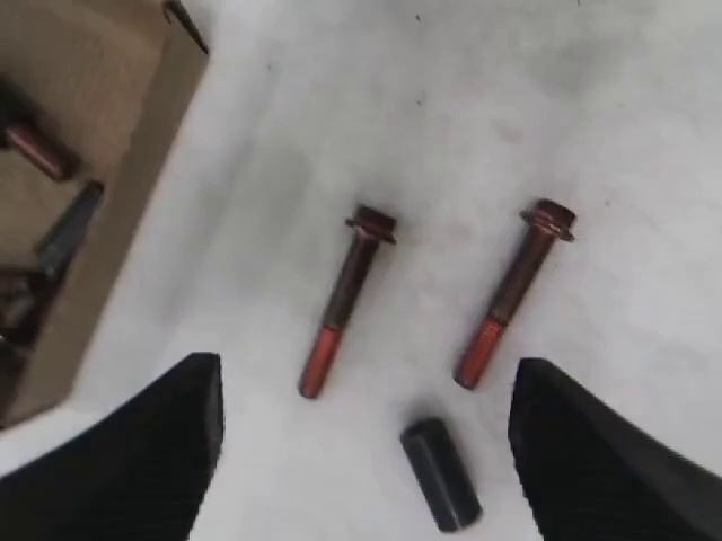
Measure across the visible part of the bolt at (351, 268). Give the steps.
Actual span ≈ 6.4 cm
Edge pixels: (307, 358), (380, 212)
Span in the image = √((380 - 307)² + (358 - 212)²) = 163 px
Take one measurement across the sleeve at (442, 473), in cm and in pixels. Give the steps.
Actual span ≈ 1.7 cm
Edge pixels: (419, 484), (462, 464)
Span in the image = √((462 - 419)² + (484 - 464)²) = 47 px
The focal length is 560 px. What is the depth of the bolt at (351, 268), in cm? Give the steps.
Depth = focal length × actual span / span in the image = 560 × 6.4 / 163 = 22.0 cm
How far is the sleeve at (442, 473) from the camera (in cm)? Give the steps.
Depth = focal length × actual span / span in the image = 560 × 1.7 / 47 = 20.3 cm
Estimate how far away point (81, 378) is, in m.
0.221
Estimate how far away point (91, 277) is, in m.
0.200
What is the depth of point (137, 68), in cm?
22.2
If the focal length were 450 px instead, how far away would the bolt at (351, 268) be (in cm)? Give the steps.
Depth = focal length × actual span / span in the image = 450 × 6.4 / 163 = 17.7 cm
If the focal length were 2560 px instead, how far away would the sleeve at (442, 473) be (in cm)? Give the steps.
Depth = focal length × actual span / span in the image = 2560 × 1.7 / 47 = 92.6 cm
